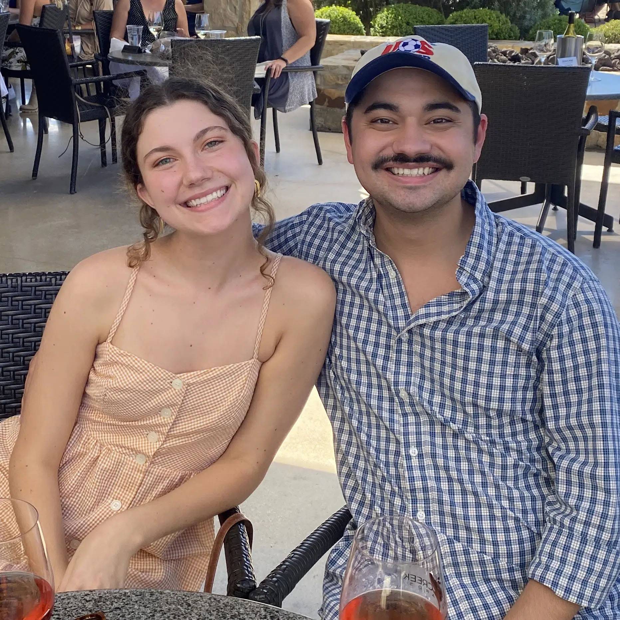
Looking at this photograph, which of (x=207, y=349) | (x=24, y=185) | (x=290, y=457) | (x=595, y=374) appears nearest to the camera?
(x=595, y=374)

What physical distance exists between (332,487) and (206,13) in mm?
8185

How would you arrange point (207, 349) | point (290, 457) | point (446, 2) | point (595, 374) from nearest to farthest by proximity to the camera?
point (595, 374) → point (207, 349) → point (290, 457) → point (446, 2)

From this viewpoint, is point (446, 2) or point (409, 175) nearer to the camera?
point (409, 175)

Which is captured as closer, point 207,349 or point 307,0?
point 207,349

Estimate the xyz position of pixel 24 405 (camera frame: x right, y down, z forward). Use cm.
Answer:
(-56, 19, 152)

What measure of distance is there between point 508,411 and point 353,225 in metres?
0.49

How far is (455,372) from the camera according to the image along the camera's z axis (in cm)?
143

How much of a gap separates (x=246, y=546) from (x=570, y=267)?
2.47 feet

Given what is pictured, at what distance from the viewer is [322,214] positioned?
1.68m

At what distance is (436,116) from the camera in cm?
150

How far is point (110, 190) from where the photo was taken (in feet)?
18.9

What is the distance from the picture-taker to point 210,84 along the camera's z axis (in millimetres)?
1612

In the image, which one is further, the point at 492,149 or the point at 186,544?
the point at 492,149

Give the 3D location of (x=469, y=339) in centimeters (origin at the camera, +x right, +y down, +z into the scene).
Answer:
(29, 5, 141)

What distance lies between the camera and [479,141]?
1.59 m

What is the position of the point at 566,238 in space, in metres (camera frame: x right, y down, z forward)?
(1.59, -0.44, 4.83)

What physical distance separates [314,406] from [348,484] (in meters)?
1.58

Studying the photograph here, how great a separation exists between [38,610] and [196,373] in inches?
28.2

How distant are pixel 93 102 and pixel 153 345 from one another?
4881 millimetres

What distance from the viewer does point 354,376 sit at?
152 cm

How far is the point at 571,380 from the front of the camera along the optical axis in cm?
133

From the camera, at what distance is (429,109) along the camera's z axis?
1.49 meters
